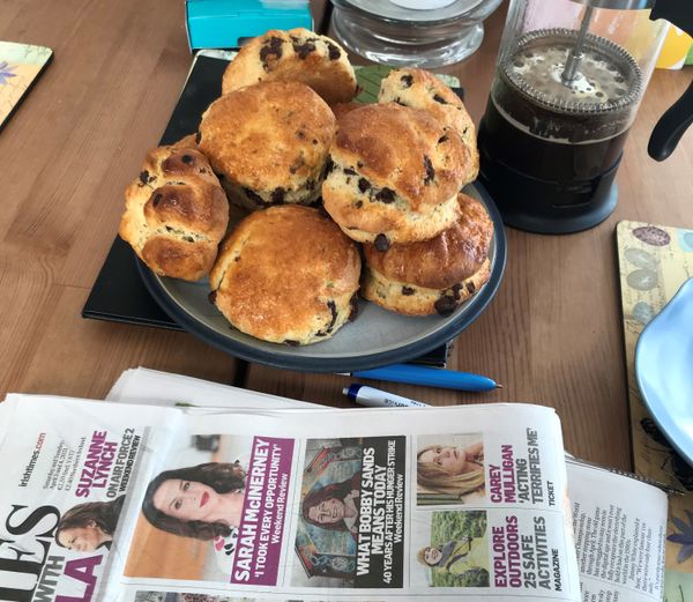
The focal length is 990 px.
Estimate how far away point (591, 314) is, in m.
0.712
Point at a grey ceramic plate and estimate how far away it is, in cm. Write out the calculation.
Pixel: (352, 336)
Edge pixels: (162, 142), (429, 350)
Size in pixels = √((429 - 162)² + (350 - 142)²) = 338 px
Physical size ≈ 22.1 cm
Depth = focal length × physical size / size in pixels = 990 × 22.1 / 338 = 64.7 cm
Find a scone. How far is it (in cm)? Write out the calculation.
Pixel: (287, 276)
Edge pixels: (210, 276), (358, 276)
Size in pixels = 358 - 210 = 148 px
Physical size ≈ 9.4 cm
Depth = focal length × physical size / size in pixels = 990 × 9.4 / 148 = 62.9 cm
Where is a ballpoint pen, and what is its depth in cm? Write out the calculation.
Pixel: (429, 377)
Edge pixels: (350, 372), (501, 385)
Size in pixels = √((501 - 350)² + (385 - 372)²) = 152 px
Physical size ≈ 10.0 cm
Depth = focal length × physical size / size in pixels = 990 × 10.0 / 152 = 65.1 cm
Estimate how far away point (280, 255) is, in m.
0.627
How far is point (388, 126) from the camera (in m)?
0.620
